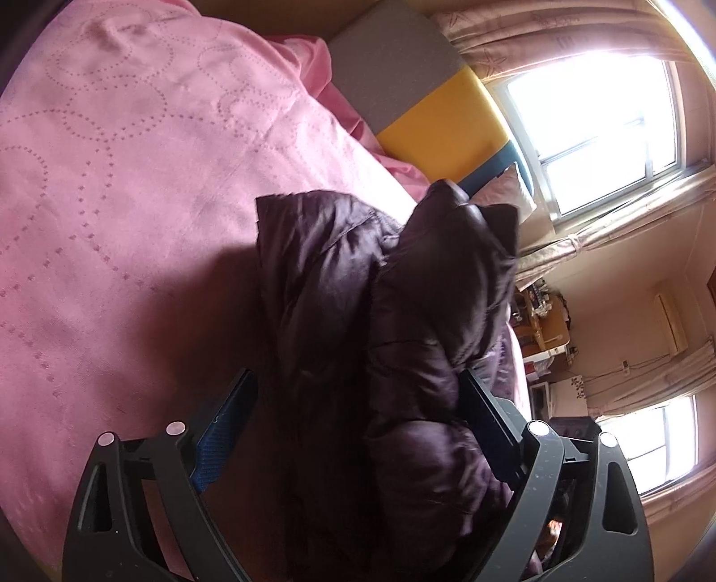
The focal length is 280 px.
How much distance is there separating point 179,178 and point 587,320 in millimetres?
3520

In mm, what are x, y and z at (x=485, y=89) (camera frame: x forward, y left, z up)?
(771, -502, 827)

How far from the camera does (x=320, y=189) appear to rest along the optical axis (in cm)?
26.6

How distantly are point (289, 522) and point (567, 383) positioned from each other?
328.0 centimetres

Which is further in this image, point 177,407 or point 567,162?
point 567,162

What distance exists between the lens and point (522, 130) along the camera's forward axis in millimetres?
1070

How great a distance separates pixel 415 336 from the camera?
107mm

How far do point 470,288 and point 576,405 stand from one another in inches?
128.59

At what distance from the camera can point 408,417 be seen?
102mm

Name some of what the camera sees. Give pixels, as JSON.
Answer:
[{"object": "jacket", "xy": [358, 314]}]

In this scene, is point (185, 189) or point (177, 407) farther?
point (185, 189)

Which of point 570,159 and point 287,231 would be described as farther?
point 570,159

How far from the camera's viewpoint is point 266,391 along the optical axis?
15.8 cm

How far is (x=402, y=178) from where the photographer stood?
88.8 cm

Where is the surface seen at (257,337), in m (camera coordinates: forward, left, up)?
(0.166, 0.064, -0.025)

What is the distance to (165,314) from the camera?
0.406 feet

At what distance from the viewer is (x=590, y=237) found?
1.340 metres

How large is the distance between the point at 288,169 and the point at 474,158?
1009 millimetres
